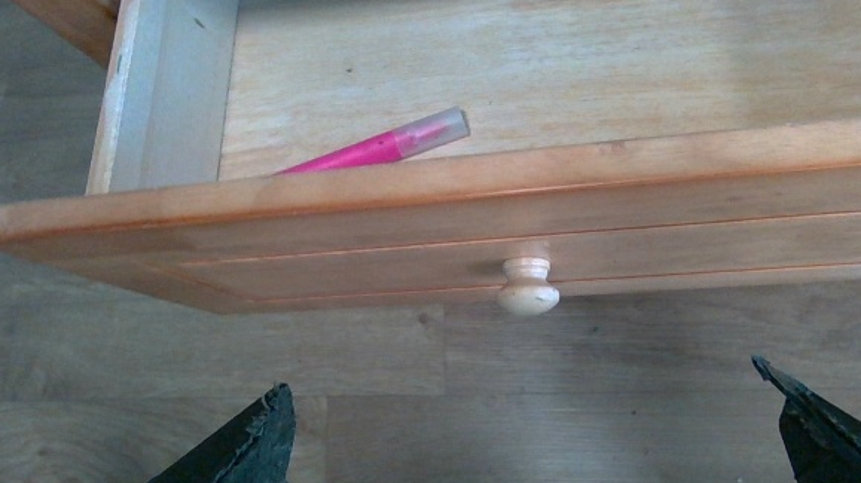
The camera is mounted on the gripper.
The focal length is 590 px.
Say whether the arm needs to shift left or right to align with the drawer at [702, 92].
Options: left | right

right

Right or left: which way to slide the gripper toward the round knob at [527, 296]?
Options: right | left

right

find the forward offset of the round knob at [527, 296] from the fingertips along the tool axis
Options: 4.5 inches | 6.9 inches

4.5 inches

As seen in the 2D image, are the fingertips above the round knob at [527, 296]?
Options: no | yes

no

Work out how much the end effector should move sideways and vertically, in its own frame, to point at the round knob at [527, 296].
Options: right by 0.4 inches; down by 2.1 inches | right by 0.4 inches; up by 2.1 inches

right by 0.4 inches; down by 2.1 inches

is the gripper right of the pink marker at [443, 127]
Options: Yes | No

Yes

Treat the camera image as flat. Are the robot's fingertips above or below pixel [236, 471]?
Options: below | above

above

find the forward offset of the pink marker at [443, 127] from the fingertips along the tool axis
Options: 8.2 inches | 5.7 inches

8.2 inches

